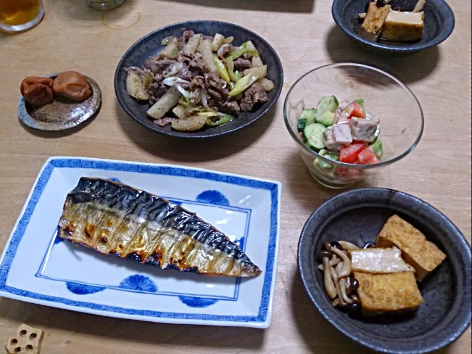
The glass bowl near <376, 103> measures 0.130 meters across.
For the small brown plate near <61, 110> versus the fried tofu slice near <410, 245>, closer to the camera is the fried tofu slice.
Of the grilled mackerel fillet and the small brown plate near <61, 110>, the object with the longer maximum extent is the grilled mackerel fillet.
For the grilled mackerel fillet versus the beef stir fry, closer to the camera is the grilled mackerel fillet.
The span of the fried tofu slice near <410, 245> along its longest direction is 0.060 meters.
